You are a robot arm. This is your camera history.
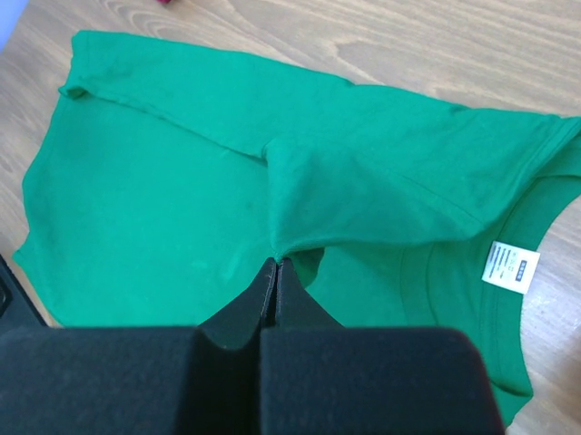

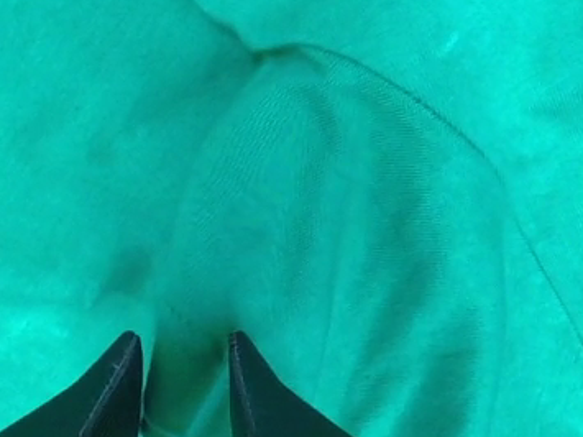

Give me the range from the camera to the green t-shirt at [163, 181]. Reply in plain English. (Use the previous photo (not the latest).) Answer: From where the picture was taken, the green t-shirt at [163, 181] is about 40.6 centimetres away.
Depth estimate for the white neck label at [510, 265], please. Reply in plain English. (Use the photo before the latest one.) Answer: Seen from the camera, the white neck label at [510, 265] lies at a depth of 25.5 centimetres.
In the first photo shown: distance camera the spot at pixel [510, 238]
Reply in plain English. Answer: The spot at pixel [510, 238] is at a depth of 26.2 centimetres.
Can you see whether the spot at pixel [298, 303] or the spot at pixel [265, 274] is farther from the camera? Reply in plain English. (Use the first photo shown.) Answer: Between the spot at pixel [265, 274] and the spot at pixel [298, 303], the one that lies farther from the camera is the spot at pixel [265, 274].
